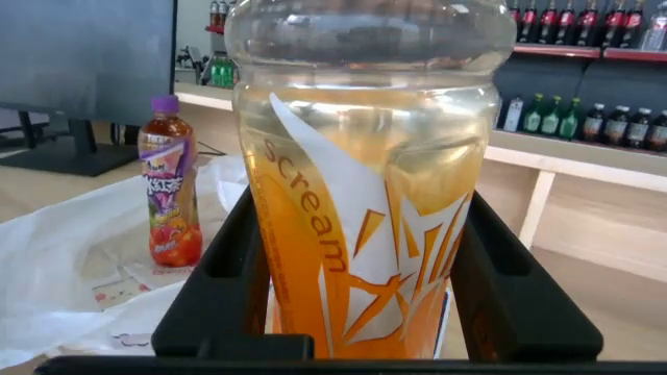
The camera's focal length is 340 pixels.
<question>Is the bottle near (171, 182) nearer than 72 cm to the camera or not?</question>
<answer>Yes.</answer>
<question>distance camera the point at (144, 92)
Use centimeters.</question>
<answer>It's 71 cm away.</answer>
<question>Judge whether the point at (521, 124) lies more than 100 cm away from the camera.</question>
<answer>Yes.</answer>
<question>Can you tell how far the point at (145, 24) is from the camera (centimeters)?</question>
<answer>It's 69 cm away.</answer>
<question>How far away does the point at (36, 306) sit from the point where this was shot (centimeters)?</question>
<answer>Approximately 34 cm.</answer>
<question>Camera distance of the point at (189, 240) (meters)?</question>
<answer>About 0.45 m.</answer>
